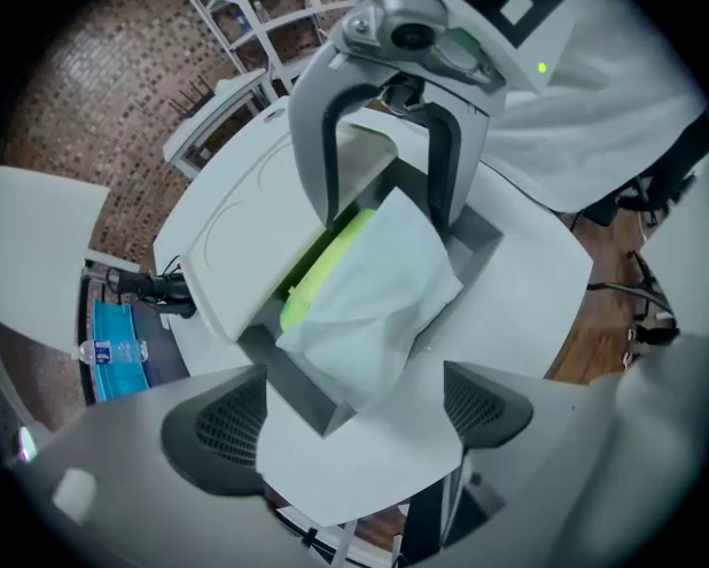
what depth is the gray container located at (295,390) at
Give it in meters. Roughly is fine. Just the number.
0.15
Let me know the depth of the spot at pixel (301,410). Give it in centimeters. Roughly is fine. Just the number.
13
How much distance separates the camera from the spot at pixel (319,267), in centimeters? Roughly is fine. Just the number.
14
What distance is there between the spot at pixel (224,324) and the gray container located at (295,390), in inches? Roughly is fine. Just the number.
4
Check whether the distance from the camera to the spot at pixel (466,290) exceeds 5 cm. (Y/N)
Y
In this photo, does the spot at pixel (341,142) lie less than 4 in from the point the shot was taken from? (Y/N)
N
